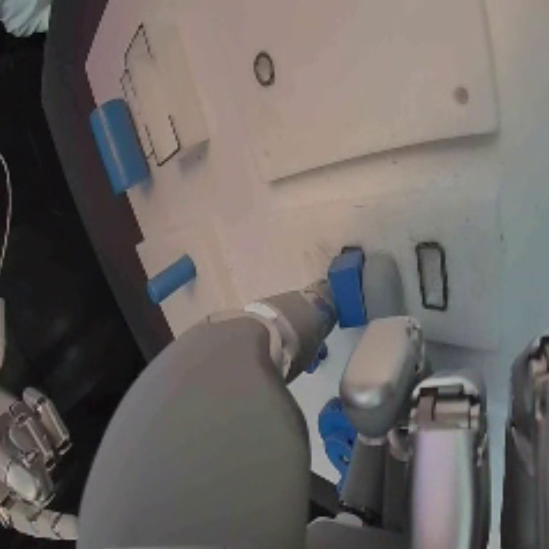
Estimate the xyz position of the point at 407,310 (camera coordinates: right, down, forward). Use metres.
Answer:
(0.056, 0.011, 0.125)

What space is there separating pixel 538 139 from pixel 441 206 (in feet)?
0.13

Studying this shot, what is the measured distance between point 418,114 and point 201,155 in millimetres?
139

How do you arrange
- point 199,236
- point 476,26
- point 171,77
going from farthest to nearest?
point 199,236, point 171,77, point 476,26

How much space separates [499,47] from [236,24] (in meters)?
0.11

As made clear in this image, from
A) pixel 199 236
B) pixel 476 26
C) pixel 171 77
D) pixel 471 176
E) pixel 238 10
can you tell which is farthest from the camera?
pixel 199 236

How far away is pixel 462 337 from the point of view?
111mm

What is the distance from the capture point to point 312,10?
0.355 feet

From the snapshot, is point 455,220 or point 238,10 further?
point 238,10

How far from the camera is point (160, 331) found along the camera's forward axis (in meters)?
0.41

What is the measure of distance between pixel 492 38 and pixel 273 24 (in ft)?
0.28

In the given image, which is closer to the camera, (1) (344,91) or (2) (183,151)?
(1) (344,91)

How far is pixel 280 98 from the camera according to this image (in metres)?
0.13

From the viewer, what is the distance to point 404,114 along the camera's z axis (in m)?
0.10

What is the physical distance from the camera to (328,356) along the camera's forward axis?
18.6 cm

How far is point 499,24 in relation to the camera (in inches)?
2.81

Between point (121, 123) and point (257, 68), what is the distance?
14.7cm

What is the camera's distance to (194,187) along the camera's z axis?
215 millimetres

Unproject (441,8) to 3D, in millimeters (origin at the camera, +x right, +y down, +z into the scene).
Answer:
(48, -70, 78)

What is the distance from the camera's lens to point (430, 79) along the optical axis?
3.48 inches

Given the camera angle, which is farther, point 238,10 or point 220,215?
point 220,215

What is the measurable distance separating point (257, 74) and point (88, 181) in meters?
0.37

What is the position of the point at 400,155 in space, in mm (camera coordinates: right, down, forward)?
(47, -38, 112)
